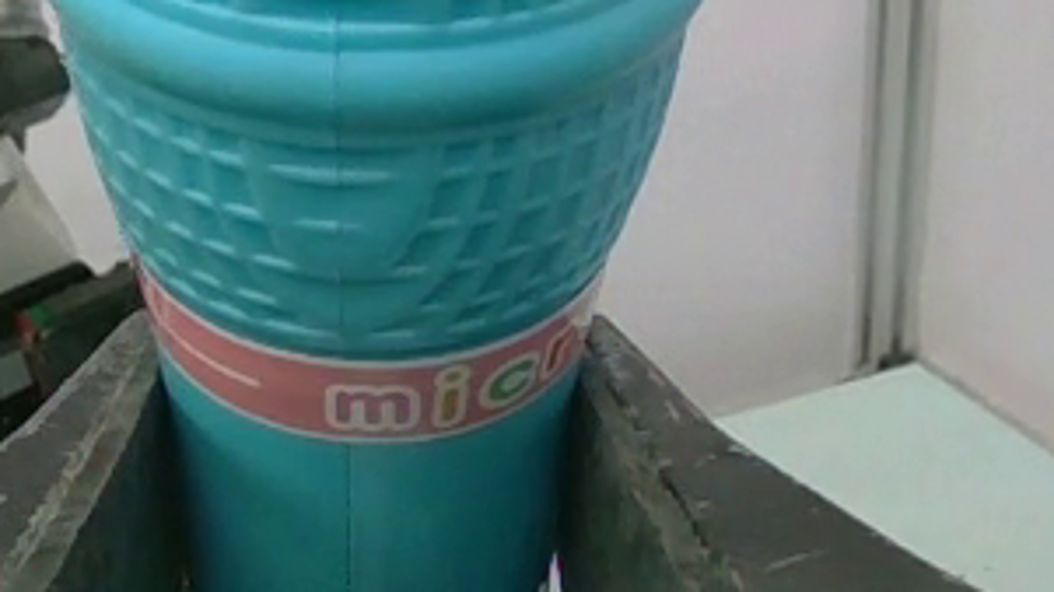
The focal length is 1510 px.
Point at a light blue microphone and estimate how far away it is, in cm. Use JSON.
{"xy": [372, 29], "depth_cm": 8.3}
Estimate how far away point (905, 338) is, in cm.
103.2
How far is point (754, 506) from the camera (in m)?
0.093
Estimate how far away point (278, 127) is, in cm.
8.7
